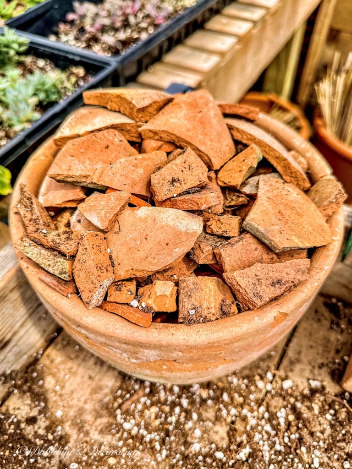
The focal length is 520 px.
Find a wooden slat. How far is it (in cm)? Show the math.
Location: (169, 76)
Edges: (138, 76), (203, 77)
Size in the image = √((203 − 138)² + (77 − 76)²) = 65 px
Physical size ≈ 8.7 cm
Depth = focal length × physical size / size in the image = 520 × 8.7 / 65 = 69.6 cm
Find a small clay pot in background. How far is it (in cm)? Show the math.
Location: (278, 105)
Edges: (248, 93), (310, 129)
Size in the image = √((310 − 248)² + (129 − 93)²) = 72 px
Physical size ≈ 14.2 cm
Depth = focal length × physical size / size in the image = 520 × 14.2 / 72 = 102.6 cm
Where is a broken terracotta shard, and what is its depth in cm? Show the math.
Location: (194, 128)
Edges: (160, 111), (234, 148)
Size in the image = √((234 − 160)² + (148 − 111)²) = 83 px
Physical size ≈ 7.7 cm
Depth = focal length × physical size / size in the image = 520 × 7.7 / 83 = 48.2 cm
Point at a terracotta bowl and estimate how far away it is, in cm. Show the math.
Location: (181, 340)
Edges: (50, 312), (315, 293)
Size in the image = √((315 − 50)² + (312 − 293)²) = 266 px
Physical size ≈ 21.8 cm
Depth = focal length × physical size / size in the image = 520 × 21.8 / 266 = 42.6 cm
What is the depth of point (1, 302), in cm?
52.2
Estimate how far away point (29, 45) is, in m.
0.70
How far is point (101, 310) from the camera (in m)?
0.41
